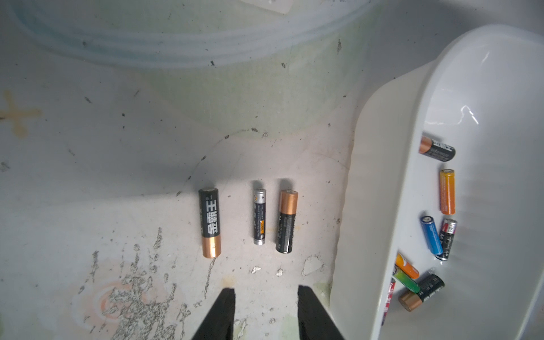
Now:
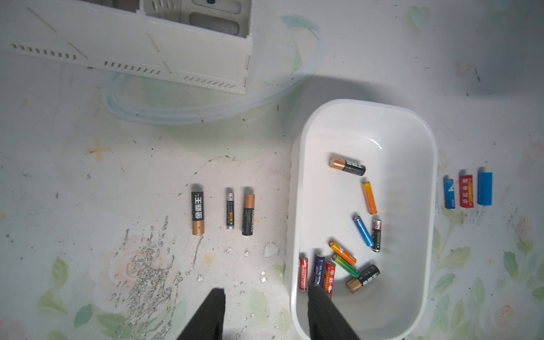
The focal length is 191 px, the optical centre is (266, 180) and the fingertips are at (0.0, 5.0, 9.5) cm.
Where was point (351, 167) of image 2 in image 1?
[438, 149]
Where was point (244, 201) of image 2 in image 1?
[281, 202]
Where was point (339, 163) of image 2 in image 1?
[424, 143]
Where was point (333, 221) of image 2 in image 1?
[402, 227]
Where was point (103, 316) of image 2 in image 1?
out of view
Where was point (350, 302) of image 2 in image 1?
[404, 321]
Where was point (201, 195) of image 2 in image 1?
[215, 197]
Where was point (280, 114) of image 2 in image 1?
[341, 57]
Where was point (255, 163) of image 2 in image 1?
[299, 142]
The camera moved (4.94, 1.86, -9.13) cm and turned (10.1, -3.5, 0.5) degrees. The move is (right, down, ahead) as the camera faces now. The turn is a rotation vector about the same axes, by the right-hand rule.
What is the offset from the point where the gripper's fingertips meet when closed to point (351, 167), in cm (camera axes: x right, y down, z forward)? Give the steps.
In image 1: (438, 149)
Lens distortion: small
With the camera's turn undone = (438, 149) rotated by (-10.1, 3.5, -0.5) degrees = (458, 181)
Shift in x = 458 - 351 = 107 px
Pixels from centre = 458 - 266 = 192 px
Depth = (focal length · move right - pixels from centre · move ahead) / shift = (191 · 4.94 - 192 · (-9.13)) / 107 = (943.54 - (-1752.96)) / 107 = 2696.5 / 107 = 25.2 cm
Right of the camera = (x - centre x) · depth / focal length = (351 - 266) · 25.2 / 191 = 11.2 cm
Down from the camera = (y - centre y) · depth / focal length = (167 - 180) · 25.2 / 191 = -1.7 cm
Offset = (right, down, depth) - fingertips = (11.2, -1.7, 25.2) - (0.0, 5.0, 9.5) = (11.2, -6.7, 15.7) cm
Is that point where the fingertips would close? no
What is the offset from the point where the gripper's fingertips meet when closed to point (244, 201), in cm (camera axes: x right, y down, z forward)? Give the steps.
In image 1: (281, 202)
Lens distortion: small
With the camera's turn undone = (281, 202) rotated by (-10.1, 3.5, -0.5) degrees = (294, 237)
Shift in x = 294 - 244 = 50 px
Pixels from centre = 294 - 266 = 28 px
Depth = (focal length · move right - pixels from centre · move ahead) / shift = (191 · 4.94 - 28 · (-9.13)) / 50 = (943.54 - (-255.64)) / 50 = 1199.18 / 50 = 24.0 cm
Right of the camera ≈ -2.7 cm
Down from the camera ≈ 2.4 cm
Offset = (right, down, depth) - fingertips = (-2.7, 2.4, 24.0) - (0.0, 5.0, 9.5) = (-2.7, -2.6, 14.5) cm
Is that point where the fingertips would close? no
